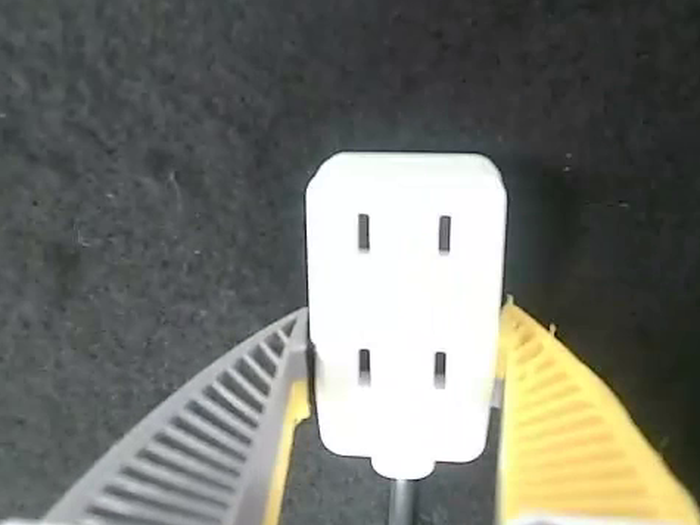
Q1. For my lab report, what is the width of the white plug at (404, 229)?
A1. 3.1 cm.

